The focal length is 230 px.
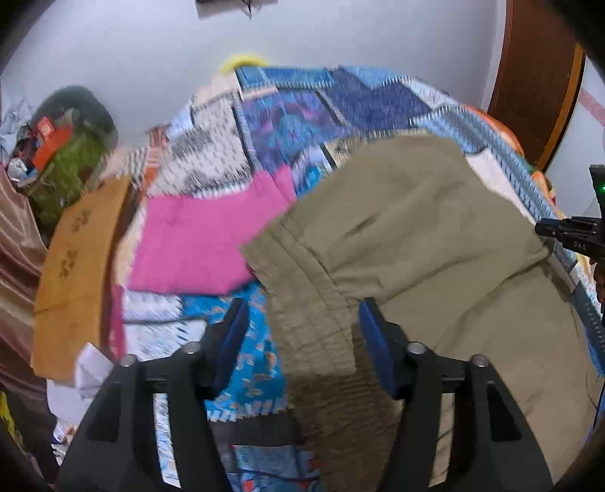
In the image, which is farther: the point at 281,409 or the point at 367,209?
the point at 367,209

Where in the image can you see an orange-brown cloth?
[79, 265]

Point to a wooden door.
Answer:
(537,76)

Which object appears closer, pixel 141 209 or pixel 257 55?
pixel 141 209

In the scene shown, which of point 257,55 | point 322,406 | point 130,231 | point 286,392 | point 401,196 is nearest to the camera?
point 322,406

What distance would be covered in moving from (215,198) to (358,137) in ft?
0.793

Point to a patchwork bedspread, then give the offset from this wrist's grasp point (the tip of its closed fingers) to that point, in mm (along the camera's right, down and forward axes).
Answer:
(287,114), offset (-31, -302, 296)

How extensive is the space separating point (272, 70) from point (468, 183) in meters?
0.574

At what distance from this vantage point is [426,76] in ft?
4.011

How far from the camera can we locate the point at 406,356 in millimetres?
68

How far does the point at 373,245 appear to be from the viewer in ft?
0.583

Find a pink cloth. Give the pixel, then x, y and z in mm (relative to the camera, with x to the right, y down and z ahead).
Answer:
[197, 246], at (-142, 4, 289)

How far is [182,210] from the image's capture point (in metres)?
0.327

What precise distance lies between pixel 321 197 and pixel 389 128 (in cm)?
26.8

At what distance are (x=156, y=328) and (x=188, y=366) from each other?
0.227 m

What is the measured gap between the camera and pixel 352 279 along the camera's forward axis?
0.167 m

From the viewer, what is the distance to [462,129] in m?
0.340

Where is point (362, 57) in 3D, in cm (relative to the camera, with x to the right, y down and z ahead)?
(37.4, -116.8, 107.7)

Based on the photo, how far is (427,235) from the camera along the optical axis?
0.166 m

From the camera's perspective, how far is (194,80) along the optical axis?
951 millimetres

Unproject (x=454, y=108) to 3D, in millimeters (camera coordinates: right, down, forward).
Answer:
(334, -297, 366)
